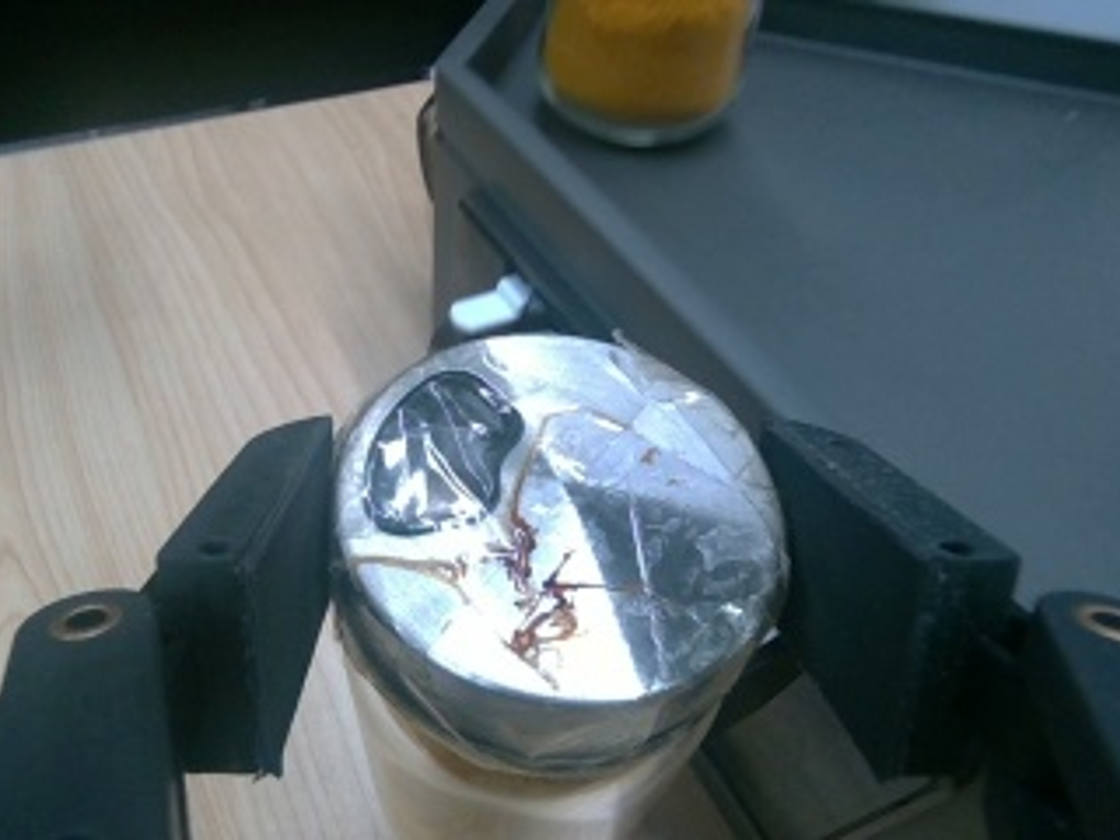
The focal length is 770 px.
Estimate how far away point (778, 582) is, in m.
0.083
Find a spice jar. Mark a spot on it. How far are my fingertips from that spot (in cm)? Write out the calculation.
Where the fingertips would meet: pixel (538, 465), depth ≈ 11.2 cm
Spice jar: pixel (565, 565), depth ≈ 8.1 cm
Forward = object depth - fingertip depth = 8.1 - 11.2 = -3.1 cm
Right of the fingertips ≈ 0.0 cm
Down from the fingertips ≈ 0.9 cm
Distance = sqrt(forward^2 + right^2 + down^2) = sqrt((-3.1)^2 + 0.0^2 + 0.9^2) = 3.2 cm
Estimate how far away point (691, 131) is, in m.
0.283
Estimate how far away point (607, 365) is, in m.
0.101
